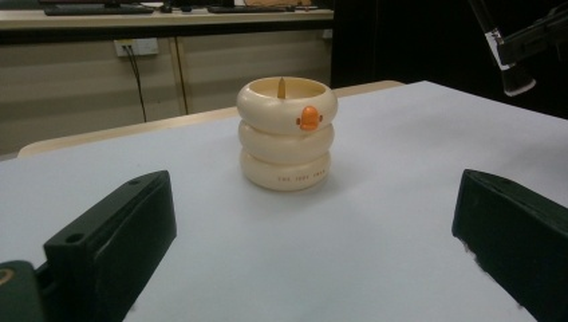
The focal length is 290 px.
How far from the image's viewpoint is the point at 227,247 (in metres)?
0.240

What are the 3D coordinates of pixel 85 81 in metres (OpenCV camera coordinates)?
(-0.841, -0.335, 1.213)

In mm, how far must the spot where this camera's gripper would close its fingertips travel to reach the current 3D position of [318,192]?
198

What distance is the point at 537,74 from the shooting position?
896mm

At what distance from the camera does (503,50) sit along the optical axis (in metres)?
0.300

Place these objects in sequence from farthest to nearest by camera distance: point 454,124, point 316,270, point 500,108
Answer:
point 500,108, point 454,124, point 316,270

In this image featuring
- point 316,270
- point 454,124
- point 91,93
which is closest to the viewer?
point 316,270

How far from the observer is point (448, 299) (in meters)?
0.203

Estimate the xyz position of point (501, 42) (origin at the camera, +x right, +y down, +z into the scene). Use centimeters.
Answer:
(22.7, -12.4, 30.1)

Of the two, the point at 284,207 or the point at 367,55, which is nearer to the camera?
the point at 284,207

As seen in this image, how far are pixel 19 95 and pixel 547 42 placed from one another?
1.537 m

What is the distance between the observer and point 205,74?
1511mm

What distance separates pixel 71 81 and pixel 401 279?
143.1cm

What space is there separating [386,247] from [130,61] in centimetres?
138.3

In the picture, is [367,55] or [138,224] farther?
[367,55]

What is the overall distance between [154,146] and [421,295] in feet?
1.128

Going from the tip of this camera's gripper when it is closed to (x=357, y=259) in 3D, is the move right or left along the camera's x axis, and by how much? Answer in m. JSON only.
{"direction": "right", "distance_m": 0.048}

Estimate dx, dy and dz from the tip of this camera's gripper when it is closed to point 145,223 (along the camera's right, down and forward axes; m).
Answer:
(-0.044, 0.008, -0.041)

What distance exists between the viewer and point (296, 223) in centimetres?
26.7

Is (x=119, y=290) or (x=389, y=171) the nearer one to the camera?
(x=119, y=290)

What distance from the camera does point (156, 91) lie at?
4.586 feet

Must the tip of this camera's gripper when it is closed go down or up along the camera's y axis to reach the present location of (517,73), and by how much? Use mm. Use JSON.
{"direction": "up", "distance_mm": 101}

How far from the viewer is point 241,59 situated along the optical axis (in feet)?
5.197

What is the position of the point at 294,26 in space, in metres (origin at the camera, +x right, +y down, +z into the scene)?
(0.040, -0.577, 1.242)

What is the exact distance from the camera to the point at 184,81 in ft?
4.773

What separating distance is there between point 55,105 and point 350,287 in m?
1.434

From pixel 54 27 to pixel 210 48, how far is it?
70.4cm
